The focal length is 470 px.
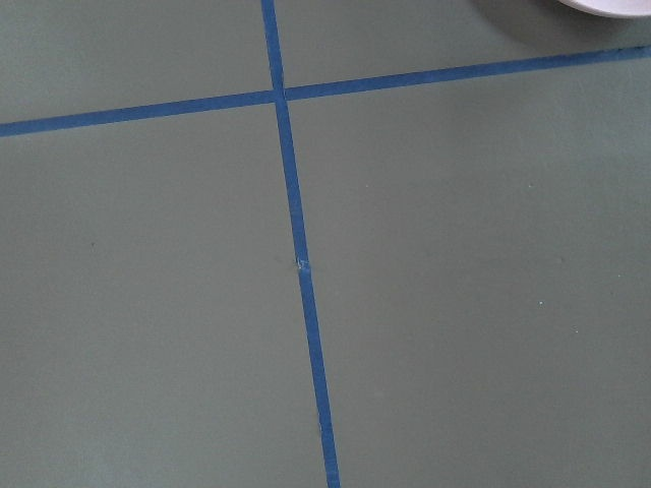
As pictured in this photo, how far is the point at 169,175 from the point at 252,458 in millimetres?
234

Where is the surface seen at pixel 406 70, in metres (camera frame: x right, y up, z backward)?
(0.064, 0.141, -0.378)

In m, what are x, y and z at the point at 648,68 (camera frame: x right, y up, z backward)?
(0.264, 0.146, -0.385)

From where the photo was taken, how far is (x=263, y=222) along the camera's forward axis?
37.5cm

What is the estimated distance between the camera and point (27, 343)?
36.9 centimetres

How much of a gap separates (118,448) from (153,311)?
0.369 ft

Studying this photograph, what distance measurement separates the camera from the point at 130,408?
1.225ft

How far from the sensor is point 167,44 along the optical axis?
1.214ft

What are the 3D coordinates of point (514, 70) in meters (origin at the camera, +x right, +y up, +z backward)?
(0.152, 0.142, -0.381)

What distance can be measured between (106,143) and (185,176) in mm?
66

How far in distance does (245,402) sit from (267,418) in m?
0.022

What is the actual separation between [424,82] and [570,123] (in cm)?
12.3

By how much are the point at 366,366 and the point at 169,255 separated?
7.08 inches

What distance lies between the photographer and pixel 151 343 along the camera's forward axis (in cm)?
37.3

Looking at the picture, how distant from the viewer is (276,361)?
0.377 m

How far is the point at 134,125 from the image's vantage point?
370 mm

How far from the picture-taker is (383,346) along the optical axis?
380 mm

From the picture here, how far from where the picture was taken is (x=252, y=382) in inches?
14.83
